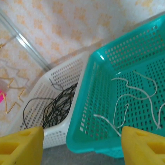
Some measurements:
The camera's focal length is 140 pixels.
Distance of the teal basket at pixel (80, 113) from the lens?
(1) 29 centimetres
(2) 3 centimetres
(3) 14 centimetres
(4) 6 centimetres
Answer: (1) 29 centimetres
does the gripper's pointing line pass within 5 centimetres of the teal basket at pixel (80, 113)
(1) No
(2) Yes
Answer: (1) No
